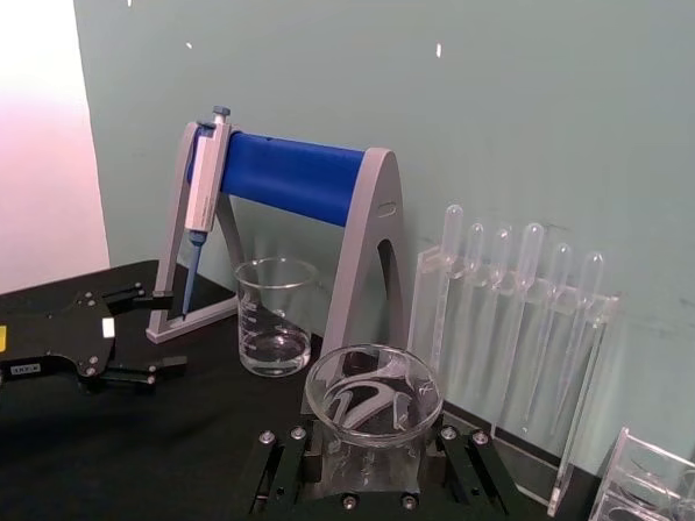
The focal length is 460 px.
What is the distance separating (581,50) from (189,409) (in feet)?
1.57

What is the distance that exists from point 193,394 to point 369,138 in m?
0.33

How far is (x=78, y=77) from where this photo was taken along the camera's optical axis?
905mm

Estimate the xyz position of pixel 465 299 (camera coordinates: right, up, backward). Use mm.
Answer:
(115, -38, -448)

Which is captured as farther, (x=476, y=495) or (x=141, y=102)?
(x=141, y=102)

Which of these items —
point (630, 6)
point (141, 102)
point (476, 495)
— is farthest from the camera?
point (141, 102)

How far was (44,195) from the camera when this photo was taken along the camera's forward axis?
36.74 inches

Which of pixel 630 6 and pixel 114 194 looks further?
pixel 114 194

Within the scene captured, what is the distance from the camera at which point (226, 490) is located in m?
0.38

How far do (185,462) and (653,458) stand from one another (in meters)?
0.39

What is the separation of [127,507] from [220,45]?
1.823ft

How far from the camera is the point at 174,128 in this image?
0.75 meters

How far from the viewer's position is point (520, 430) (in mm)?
451

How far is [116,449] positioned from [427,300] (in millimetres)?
315

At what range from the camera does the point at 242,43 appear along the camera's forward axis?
594 mm

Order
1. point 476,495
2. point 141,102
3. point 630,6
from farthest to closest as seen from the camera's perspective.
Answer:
point 141,102 > point 630,6 > point 476,495

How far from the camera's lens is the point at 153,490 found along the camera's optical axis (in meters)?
0.38

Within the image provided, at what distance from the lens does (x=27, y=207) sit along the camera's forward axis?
0.92 meters

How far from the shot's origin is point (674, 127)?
317mm

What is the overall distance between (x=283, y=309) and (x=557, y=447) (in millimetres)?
303

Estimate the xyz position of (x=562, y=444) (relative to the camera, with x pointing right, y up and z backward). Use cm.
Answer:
(20.1, -17.2, -42.6)

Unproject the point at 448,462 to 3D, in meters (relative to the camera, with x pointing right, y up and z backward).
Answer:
(0.030, -0.060, -0.136)
